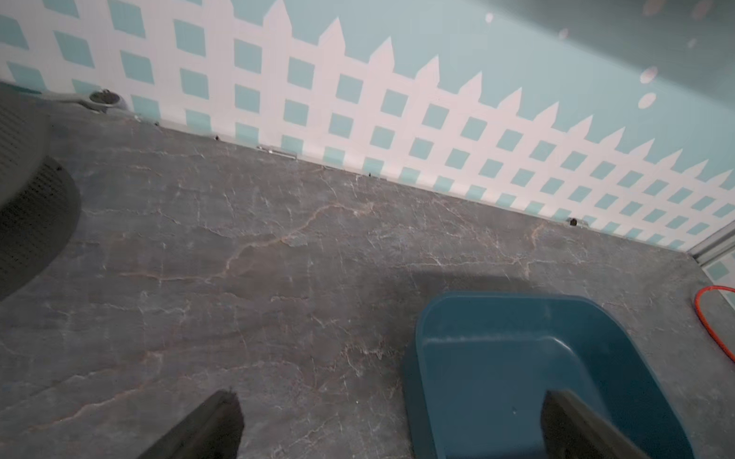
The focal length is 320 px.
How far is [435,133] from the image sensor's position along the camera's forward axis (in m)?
0.45

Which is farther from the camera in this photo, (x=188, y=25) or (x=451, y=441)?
(x=188, y=25)

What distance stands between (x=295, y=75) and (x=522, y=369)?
407mm

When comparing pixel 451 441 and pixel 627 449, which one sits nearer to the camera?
pixel 627 449

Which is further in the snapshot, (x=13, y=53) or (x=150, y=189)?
(x=13, y=53)

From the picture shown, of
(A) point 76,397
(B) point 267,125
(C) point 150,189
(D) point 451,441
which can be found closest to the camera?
(A) point 76,397

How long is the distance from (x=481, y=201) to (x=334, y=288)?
1.084 feet

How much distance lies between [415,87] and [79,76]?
40.0 cm

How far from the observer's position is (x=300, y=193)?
0.39m

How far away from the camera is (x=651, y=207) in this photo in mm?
552

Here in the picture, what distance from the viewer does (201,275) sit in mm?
294

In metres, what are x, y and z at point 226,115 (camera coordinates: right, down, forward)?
(-0.184, -0.141, 0.427)

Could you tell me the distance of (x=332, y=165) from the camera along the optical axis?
0.48 meters

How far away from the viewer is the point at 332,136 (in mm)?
449

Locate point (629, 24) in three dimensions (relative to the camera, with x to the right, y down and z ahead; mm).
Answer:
(303, -222, 347)

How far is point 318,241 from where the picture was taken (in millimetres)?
354

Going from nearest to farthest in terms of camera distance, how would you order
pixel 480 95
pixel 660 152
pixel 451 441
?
pixel 451 441, pixel 480 95, pixel 660 152

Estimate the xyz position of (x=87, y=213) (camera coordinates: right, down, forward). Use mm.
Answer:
(-252, -14, 301)

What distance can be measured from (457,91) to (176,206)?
0.35m

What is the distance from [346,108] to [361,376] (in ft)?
1.01

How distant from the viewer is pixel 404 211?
425 millimetres

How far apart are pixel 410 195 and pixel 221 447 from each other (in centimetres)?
38.7

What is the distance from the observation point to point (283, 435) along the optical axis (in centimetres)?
23.6
